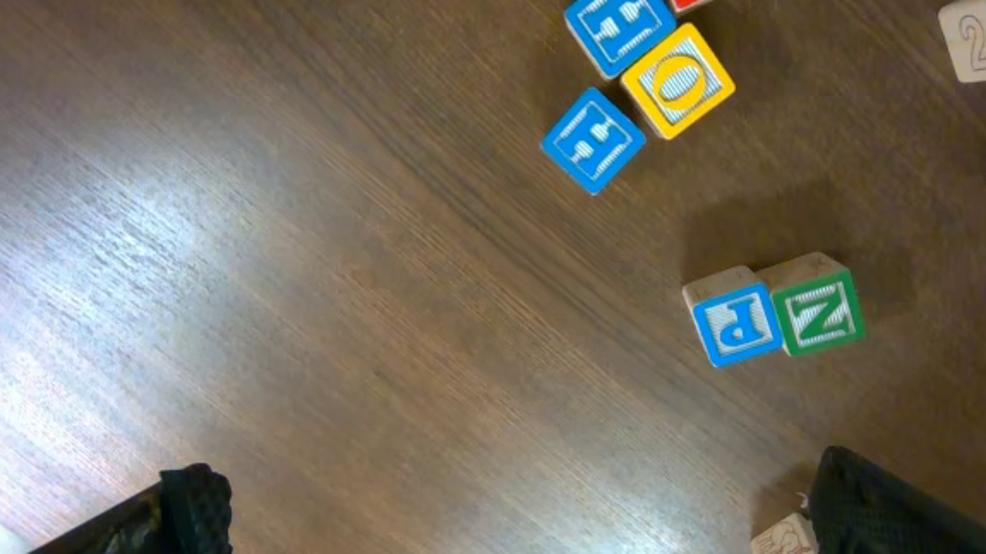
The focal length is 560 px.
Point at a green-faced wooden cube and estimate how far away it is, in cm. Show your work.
Location: (808, 283)
Edges: (799, 257), (829, 347)
Apparent size = sqrt((829 - 799)**2 + (347 - 257)**2) = 95 px
Real size ~ 3.9 cm
Distance from the camera = focal length * real size / apparent size = 560 * 3.9 / 95 = 23.0 cm
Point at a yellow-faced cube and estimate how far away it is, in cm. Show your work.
Location: (676, 81)
Edges: (653, 50), (702, 114)
Apparent size = sqrt((702 - 653)**2 + (114 - 50)**2) = 81 px
Real size ~ 3.0 cm
Distance from the camera = focal length * real size / apparent size = 560 * 3.0 / 81 = 20.7 cm
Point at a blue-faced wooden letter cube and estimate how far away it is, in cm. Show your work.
Location: (729, 302)
Edges: (719, 272), (747, 357)
Apparent size = sqrt((747 - 719)**2 + (357 - 272)**2) = 89 px
Real size ~ 3.8 cm
Distance from the camera = focal length * real size / apparent size = 560 * 3.8 / 89 = 23.9 cm
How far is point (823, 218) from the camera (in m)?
0.237
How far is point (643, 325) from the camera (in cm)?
26.4
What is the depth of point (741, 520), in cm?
28.7
